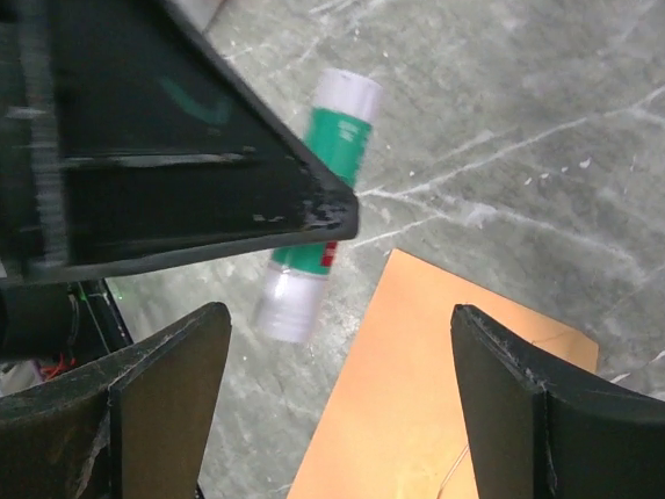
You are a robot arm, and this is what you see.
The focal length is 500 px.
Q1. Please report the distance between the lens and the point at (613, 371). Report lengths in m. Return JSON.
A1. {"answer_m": 0.250}

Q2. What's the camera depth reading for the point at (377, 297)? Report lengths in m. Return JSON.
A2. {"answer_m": 0.304}

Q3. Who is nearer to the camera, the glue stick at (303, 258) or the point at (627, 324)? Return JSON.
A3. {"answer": "glue stick at (303, 258)"}

